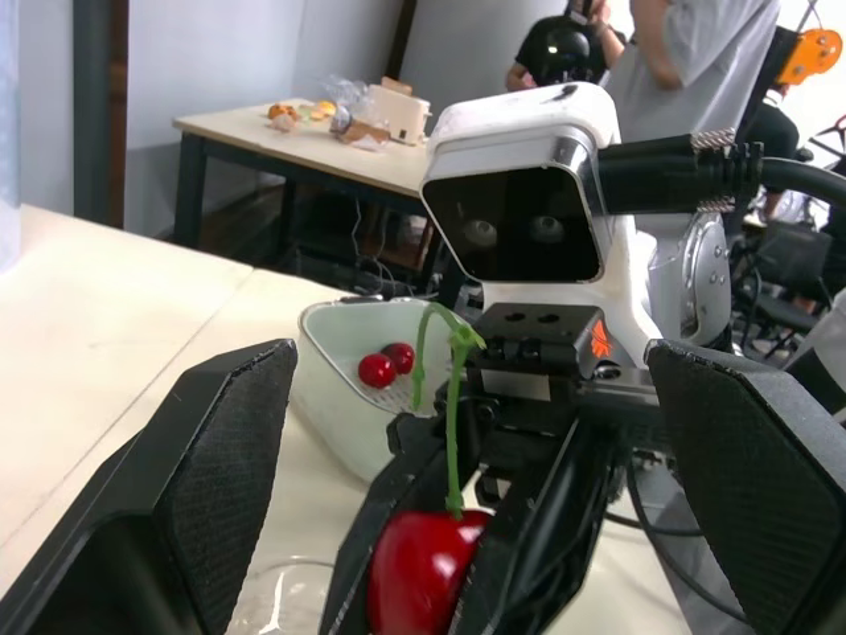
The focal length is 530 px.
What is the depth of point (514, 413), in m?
0.14
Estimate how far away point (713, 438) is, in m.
0.08
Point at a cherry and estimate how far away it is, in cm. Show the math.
Position in the image: (377, 371)
Opposite edges: (358, 371), (395, 371)
Size in pixels = 395 - 358 = 37 px
Actual size ≈ 3.0 cm
Depth = focal length * actual size / size in pixels = 530 * 3.0 / 37 = 43.0 cm
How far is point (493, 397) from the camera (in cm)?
14.7
